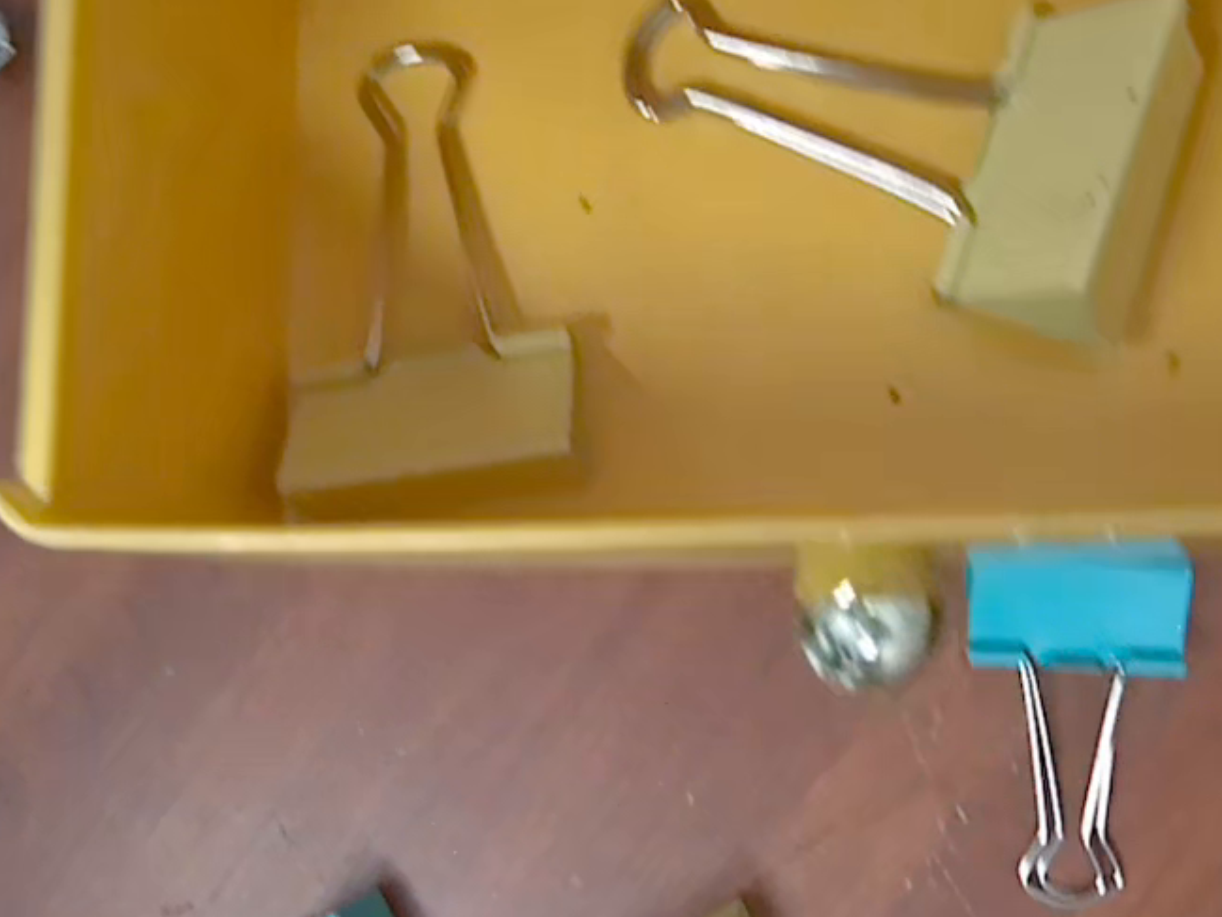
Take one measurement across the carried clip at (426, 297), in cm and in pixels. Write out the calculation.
True span ≈ 7.6 cm
Edge pixels: (426, 42), (426, 479)
Apparent span = 479 − 42 = 437 px
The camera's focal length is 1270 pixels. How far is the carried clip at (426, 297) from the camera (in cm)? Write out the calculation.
Depth = focal length × true span ÷ apparent span = 1270 × 7.6 ÷ 437 = 22.1 cm
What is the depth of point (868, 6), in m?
0.23
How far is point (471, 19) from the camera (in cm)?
23.5
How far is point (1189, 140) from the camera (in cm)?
22.4
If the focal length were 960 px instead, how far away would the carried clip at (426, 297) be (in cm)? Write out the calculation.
Depth = focal length × true span ÷ apparent span = 960 × 7.6 ÷ 437 = 16.7 cm
